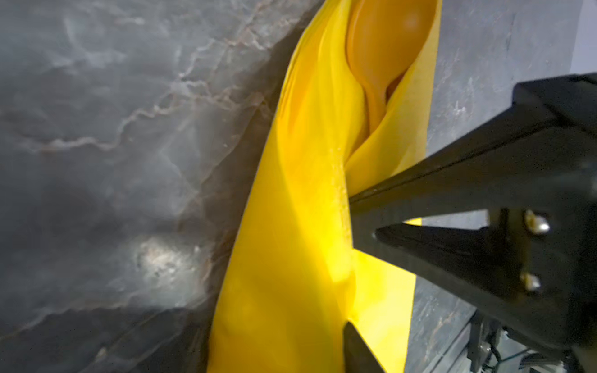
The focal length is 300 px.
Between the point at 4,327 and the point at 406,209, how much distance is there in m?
0.117

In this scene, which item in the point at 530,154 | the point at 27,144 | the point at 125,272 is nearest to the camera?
the point at 27,144

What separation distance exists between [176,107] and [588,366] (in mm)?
142

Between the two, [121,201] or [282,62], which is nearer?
[121,201]

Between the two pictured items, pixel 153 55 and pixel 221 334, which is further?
pixel 221 334

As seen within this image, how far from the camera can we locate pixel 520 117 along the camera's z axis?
113 mm

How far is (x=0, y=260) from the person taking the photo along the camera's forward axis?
57mm

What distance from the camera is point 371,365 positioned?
74 millimetres

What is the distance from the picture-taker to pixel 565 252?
97 millimetres

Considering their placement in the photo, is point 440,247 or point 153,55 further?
point 440,247

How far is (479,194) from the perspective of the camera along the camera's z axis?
0.101m

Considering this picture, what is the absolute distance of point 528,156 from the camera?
9.7 centimetres

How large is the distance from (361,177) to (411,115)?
3.5 centimetres

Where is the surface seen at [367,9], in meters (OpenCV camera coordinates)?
(0.025, -0.062, 0.113)

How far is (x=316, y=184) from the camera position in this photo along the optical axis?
0.314ft

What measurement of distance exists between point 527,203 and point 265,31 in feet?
0.295

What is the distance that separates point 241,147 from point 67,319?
0.062 meters

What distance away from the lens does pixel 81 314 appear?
7.1cm

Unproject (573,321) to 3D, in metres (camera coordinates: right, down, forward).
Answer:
(0.083, 0.038, 0.106)

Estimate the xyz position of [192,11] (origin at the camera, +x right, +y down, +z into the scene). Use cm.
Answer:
(-2.8, -4.4, 7.6)

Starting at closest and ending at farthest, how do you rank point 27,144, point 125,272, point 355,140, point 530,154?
point 27,144
point 125,272
point 530,154
point 355,140

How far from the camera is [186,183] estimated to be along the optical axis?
0.084 m
